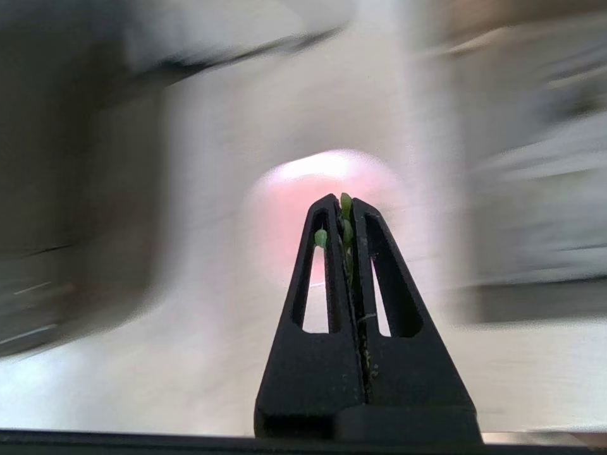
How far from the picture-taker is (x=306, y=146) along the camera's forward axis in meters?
0.460

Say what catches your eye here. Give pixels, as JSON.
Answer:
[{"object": "pink bowl", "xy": [292, 202]}]

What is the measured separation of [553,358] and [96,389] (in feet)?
1.569

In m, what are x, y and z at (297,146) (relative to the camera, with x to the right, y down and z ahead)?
(-0.007, -0.091, 0.462)

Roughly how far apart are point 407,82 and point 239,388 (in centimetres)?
37.5

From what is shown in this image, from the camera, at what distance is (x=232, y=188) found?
1.543ft

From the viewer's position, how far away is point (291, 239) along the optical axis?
450 mm

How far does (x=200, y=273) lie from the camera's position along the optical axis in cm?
45.9

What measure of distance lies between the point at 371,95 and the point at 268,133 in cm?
12.2

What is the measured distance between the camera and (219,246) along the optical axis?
1.511 feet

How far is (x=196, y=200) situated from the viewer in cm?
47.4

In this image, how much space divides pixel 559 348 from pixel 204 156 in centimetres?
42.1

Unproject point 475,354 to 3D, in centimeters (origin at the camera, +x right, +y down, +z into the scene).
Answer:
(16.9, 12.4, 40.0)

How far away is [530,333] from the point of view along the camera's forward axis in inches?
15.41

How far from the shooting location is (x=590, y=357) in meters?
0.378
